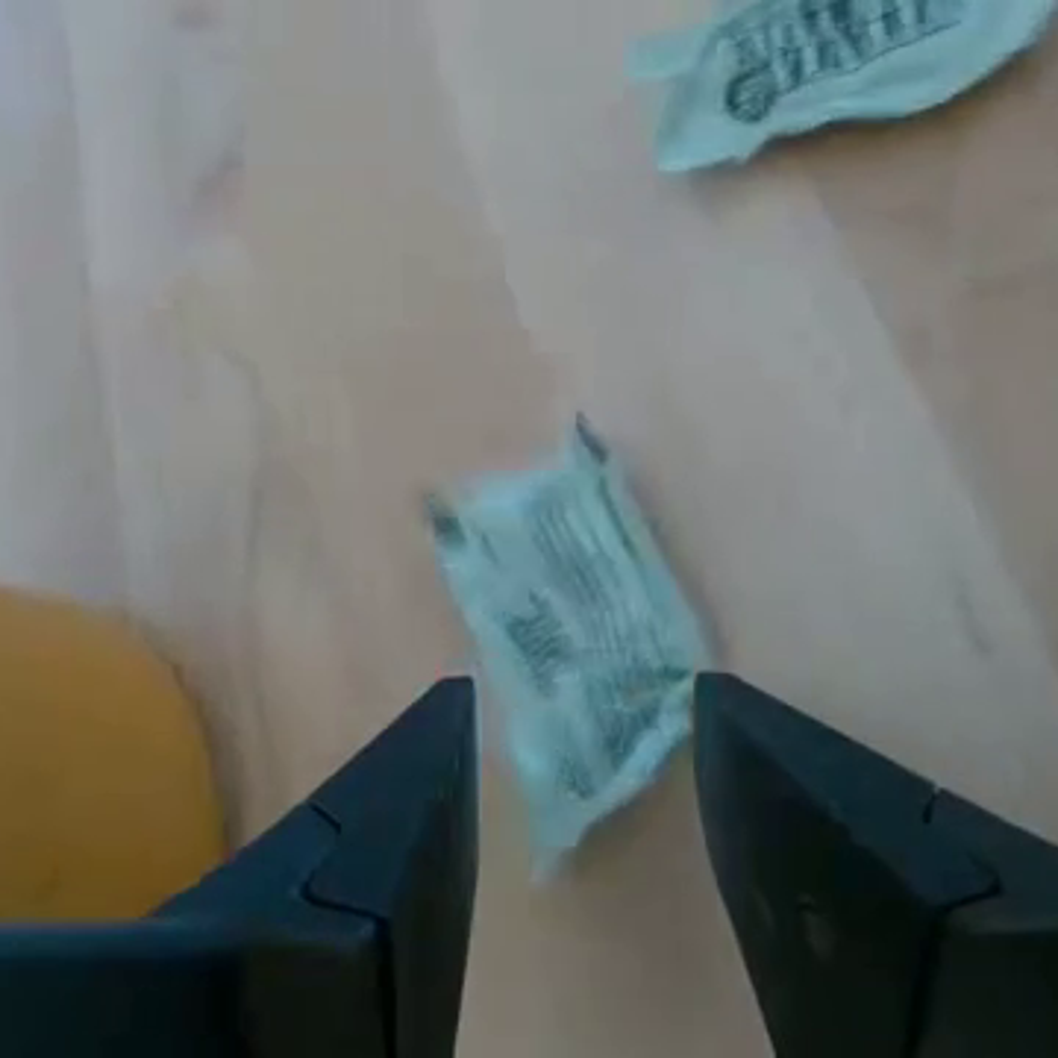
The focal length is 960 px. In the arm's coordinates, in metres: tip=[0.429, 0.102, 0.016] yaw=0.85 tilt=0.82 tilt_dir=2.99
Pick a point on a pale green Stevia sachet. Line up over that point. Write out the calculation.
Pale green Stevia sachet: pixel (562, 589)
Going straight down, the gripper lands at: (642, 725)
Gap right in the image ~ -0.011 m
Gap up in the image ~ 0.020 m
Image right, in the arm's axes = (cos(yaw), sin(yaw)) = (cos(0.85), sin(0.85)) = (0.660, 0.751)
Image up, in the arm's axes = (-sin(yaw), cos(yaw)) = (-0.751, 0.660)
Move = gap right * image right + gap up * image up = -0.011 * (0.660, 0.751) + 0.020 * (-0.751, 0.660) = (-0.022, 0.005) m
Target = tip + move = (0.429, 0.102) + (-0.022, 0.005) = (0.407, 0.107) m
Distance to move = sqrt((-0.022)**2 + 0.005**2) = 0.023 m
Lined up already (within 0.02 m)? 0.023 >= 0.02, so no
